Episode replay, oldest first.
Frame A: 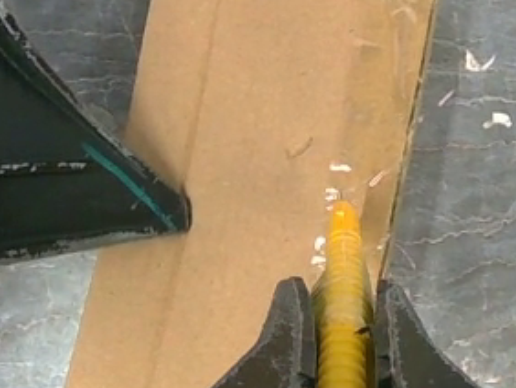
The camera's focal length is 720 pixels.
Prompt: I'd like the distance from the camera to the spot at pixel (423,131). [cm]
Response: Roughly 27.5 cm.

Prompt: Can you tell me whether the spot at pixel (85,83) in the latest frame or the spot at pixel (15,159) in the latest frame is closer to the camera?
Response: The spot at pixel (15,159) in the latest frame.

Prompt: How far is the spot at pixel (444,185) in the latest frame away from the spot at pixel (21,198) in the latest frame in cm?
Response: Roughly 15.2 cm.

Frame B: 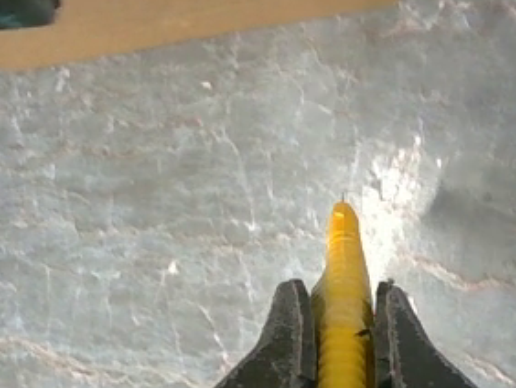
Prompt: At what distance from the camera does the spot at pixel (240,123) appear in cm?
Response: Roughly 27.1 cm.

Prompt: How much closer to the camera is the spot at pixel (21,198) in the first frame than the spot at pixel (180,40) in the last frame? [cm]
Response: 7.9 cm.

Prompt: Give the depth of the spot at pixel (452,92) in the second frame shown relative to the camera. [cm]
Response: Roughly 22.9 cm.

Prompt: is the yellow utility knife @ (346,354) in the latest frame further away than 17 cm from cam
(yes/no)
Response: No.

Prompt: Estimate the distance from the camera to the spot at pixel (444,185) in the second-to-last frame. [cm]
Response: Roughly 27.2 cm.

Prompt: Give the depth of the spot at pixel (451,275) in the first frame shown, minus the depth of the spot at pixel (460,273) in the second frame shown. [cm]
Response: 3.9 cm.

